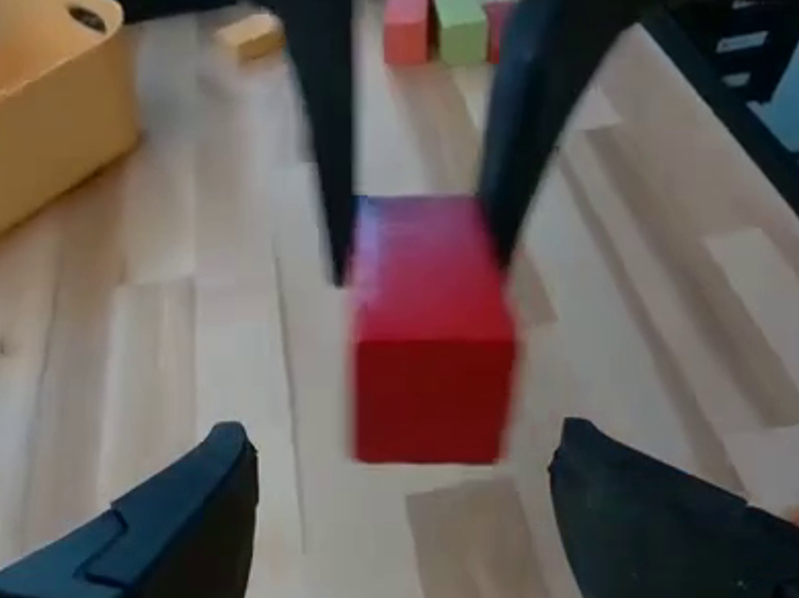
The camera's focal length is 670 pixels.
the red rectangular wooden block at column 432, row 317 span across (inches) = 1.1
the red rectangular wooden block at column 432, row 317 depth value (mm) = 115
